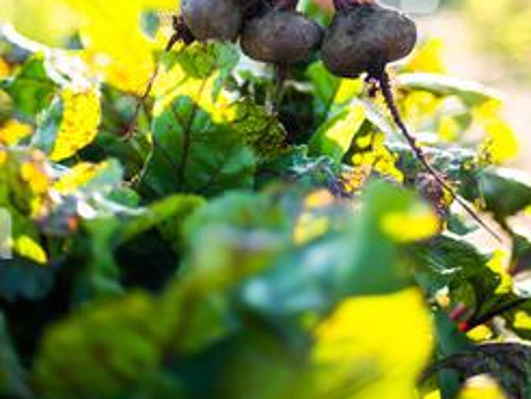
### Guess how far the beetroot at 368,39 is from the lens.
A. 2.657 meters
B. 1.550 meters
B.

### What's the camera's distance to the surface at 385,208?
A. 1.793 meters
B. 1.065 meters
B.

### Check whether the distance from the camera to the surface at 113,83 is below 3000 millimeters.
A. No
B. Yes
B.

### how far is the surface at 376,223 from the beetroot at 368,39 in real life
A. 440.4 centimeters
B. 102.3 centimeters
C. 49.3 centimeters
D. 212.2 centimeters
C.

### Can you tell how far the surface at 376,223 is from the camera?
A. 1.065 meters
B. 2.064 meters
A.

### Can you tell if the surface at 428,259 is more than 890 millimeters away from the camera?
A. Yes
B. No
A.

